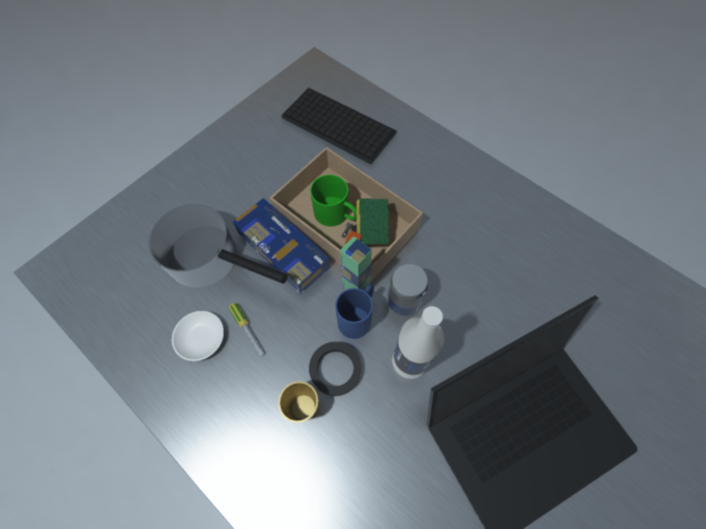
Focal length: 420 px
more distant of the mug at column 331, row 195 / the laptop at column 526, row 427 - the mug
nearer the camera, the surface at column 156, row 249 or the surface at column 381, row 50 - the surface at column 156, row 249
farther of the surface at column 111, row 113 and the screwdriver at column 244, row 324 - the surface at column 111, row 113
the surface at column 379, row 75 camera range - 220.4 centimeters
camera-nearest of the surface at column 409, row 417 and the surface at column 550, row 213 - the surface at column 409, row 417
